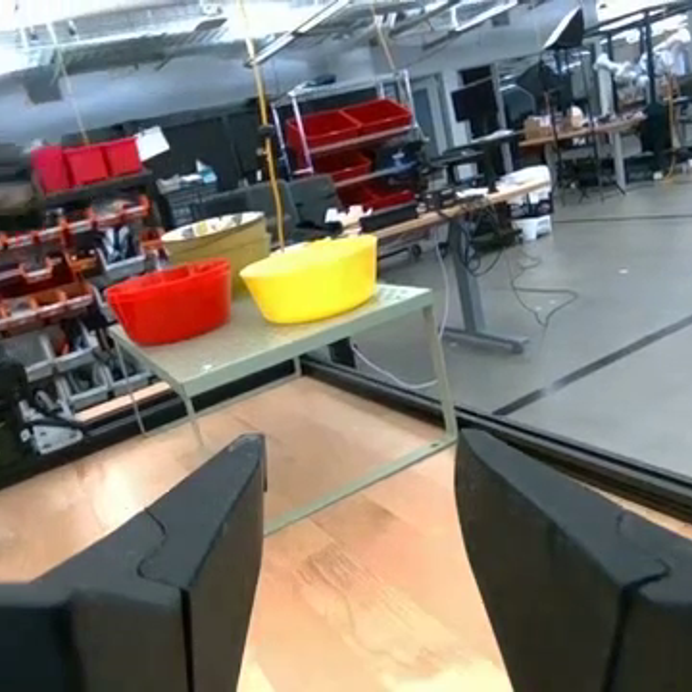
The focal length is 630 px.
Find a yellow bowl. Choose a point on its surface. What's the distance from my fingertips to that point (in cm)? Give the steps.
Where the fingertips would meet: pixel (356, 452), depth ≈ 10.9 cm
Yellow bowl: pixel (312, 281), depth ≈ 49.0 cm
Ahead = object depth − fingertip depth = 49.0 − 10.9 = 38.1 cm
Right of the fingertips ≈ 0.3 cm
Down from the fingertips ≈ -6.9 cm
Distance = √(ahead² + right² + down²) = √(38.1² + 0.3² + (-6.9)²) = 38.7 cm
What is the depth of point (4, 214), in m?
0.384
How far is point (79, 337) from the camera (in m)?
2.258
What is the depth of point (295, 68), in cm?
440.7
